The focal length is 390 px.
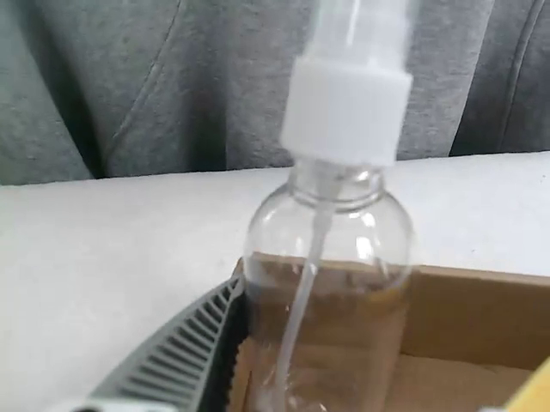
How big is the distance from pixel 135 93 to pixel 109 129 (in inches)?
1.44

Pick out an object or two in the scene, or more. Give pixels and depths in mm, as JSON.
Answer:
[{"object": "brown box wall", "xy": [481, 318], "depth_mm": 145}]

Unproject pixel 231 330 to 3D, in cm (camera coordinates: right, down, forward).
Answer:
(-1.2, 3.4, 10.7)

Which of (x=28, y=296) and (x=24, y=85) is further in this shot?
(x=24, y=85)

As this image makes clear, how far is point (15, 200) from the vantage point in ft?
0.815

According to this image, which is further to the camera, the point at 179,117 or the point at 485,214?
the point at 179,117

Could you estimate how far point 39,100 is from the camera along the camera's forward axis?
27.2 centimetres

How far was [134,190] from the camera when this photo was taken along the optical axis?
0.250m

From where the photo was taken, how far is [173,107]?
284 mm

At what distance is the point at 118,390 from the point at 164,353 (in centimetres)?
1.4

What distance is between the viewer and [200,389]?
8.2 cm

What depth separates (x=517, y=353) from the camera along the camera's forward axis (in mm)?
144

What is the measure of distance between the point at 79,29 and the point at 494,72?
0.299 meters

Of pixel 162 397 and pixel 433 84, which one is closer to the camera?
pixel 162 397

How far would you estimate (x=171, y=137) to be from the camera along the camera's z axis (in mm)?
297

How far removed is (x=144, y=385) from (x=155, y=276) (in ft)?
0.409

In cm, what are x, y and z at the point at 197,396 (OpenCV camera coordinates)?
(-1.6, 3.9, 8.0)

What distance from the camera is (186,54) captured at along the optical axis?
0.261 metres
